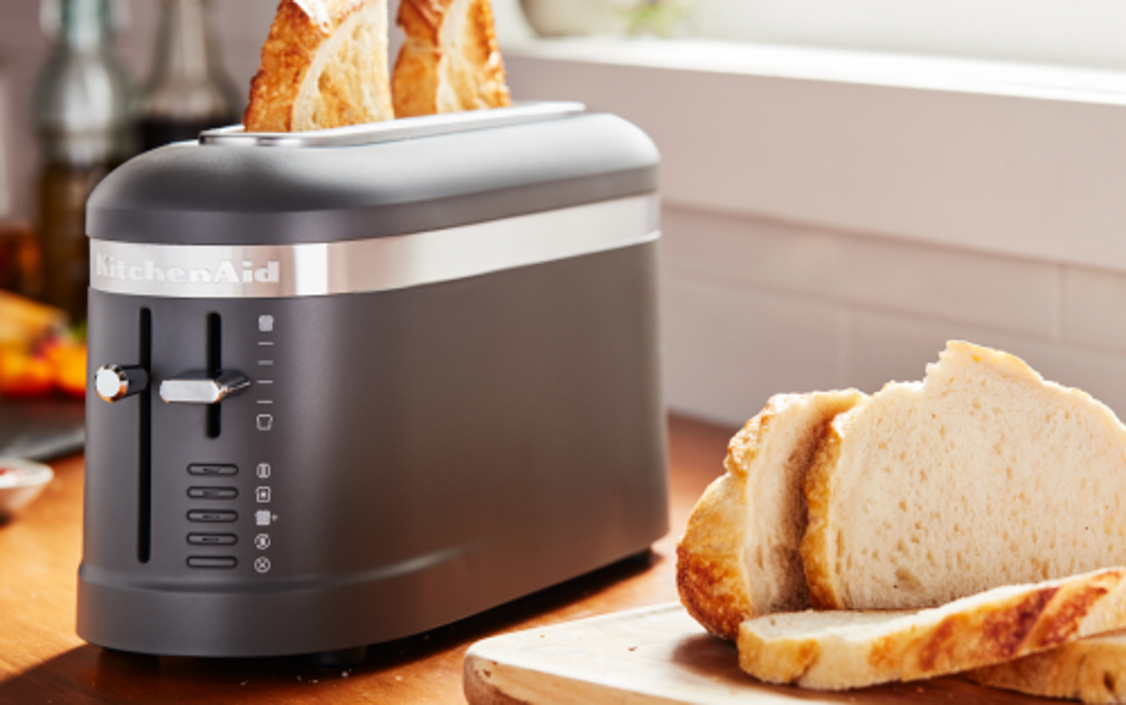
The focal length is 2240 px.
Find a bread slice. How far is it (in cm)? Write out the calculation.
Pixel: (755, 516)
Endpoints: (710, 629), (805, 395)
Span in the image = √((805 − 710)² + (629 − 395)²) = 253 px
Physical span ≈ 12.2 cm
Depth = focal length × physical span / span in the image = 2240 × 12.2 / 253 = 108.0 cm
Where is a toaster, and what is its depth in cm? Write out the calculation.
Pixel: (365, 379)
Endpoints: (86, 532), (654, 221)
Span in the image = √((654 − 86)² + (532 − 221)²) = 648 px
Physical span ≈ 31.1 cm
Depth = focal length × physical span / span in the image = 2240 × 31.1 / 648 = 107.5 cm
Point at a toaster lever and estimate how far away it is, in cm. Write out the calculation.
Pixel: (203, 386)
Endpoints: (161, 390), (248, 381)
Span in the image = √((248 − 161)² + (390 − 381)²) = 87 px
Physical span ≈ 4.1 cm
Depth = focal length × physical span / span in the image = 2240 × 4.1 / 87 = 105.6 cm
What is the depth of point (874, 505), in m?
1.087
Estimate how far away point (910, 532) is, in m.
1.094
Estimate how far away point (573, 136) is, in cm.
118.9
